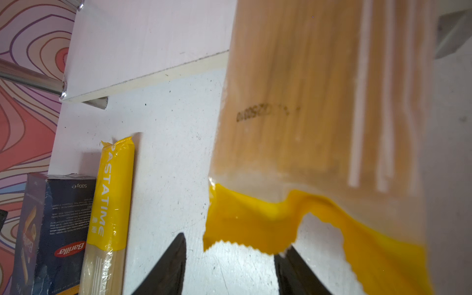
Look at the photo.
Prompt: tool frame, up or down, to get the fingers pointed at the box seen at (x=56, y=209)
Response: Down.

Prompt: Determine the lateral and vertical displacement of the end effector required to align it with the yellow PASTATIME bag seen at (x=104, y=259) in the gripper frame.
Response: Left: 0.167 metres / down: 0.146 metres.

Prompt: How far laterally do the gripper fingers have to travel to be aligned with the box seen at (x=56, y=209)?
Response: Left: 0.245 metres.

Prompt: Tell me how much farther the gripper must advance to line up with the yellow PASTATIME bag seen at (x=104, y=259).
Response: 0.078 metres.

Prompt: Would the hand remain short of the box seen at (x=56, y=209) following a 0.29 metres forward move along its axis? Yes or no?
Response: No.

